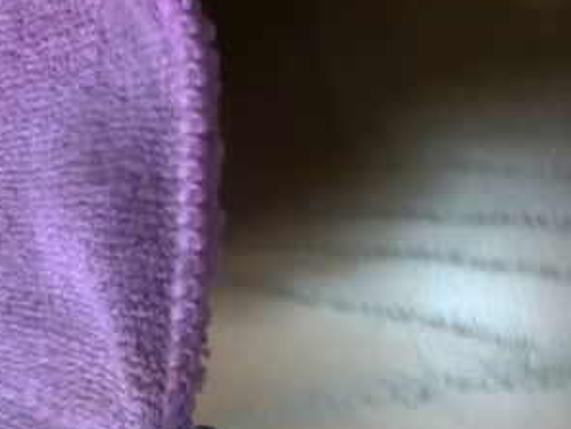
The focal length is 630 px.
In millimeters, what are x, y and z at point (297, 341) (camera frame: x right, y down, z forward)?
(2, 28, 140)

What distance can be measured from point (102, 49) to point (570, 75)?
2.86 inches

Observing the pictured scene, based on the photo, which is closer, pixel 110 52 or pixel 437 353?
pixel 110 52

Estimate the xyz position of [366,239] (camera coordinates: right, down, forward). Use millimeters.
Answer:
(15, 5, 122)

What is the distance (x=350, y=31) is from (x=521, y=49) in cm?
2.5

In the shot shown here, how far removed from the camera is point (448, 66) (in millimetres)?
102

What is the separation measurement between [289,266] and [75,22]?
0.064m

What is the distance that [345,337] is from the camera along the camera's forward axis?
0.134 m

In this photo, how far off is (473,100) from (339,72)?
21 mm

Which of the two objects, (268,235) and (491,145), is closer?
(491,145)

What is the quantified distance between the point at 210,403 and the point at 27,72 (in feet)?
0.312

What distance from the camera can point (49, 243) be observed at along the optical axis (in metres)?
0.124

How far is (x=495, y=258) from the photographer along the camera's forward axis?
0.113 m

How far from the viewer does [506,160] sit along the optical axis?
105mm

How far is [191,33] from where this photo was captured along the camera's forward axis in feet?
0.290

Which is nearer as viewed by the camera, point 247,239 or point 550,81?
point 550,81

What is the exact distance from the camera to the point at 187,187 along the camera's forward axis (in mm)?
94

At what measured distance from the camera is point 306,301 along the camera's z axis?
0.439 ft

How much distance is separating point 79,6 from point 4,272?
61 millimetres

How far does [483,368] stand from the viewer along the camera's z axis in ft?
0.409

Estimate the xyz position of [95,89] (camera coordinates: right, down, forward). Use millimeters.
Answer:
(-35, -23, 110)
